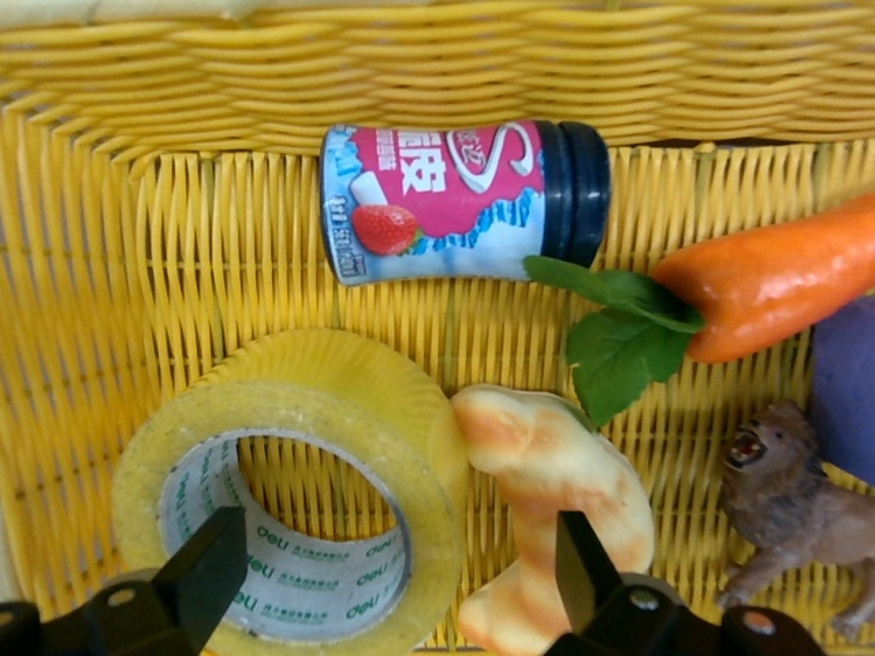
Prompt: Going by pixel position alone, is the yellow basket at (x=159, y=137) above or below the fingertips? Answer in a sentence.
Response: The yellow basket at (x=159, y=137) appears above the fingertips in the photo.

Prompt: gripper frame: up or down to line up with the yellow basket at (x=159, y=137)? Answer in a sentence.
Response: Shift up.

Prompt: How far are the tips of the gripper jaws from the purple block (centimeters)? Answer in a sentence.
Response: The gap is 16.3 cm.

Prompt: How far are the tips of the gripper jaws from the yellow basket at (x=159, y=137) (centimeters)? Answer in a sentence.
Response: The gap is 14.7 cm.

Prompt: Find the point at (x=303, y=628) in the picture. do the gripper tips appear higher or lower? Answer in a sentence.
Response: In the picture, the gripper tips appear higher than the point at (x=303, y=628).

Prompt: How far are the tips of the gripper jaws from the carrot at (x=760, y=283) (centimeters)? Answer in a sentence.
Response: The gap is 13.1 cm.

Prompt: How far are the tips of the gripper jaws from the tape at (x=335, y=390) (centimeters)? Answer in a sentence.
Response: The gap is 4.8 cm.

